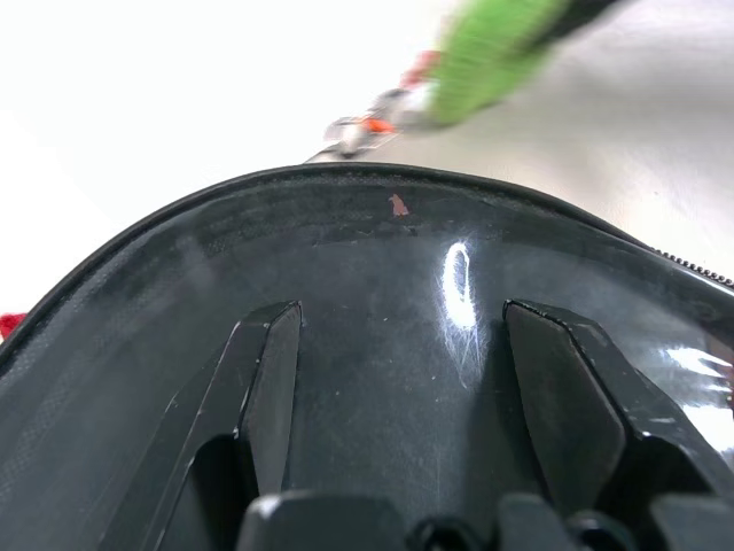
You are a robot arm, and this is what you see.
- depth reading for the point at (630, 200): 0.153 m
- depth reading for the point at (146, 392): 0.106 m
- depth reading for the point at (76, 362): 0.110 m
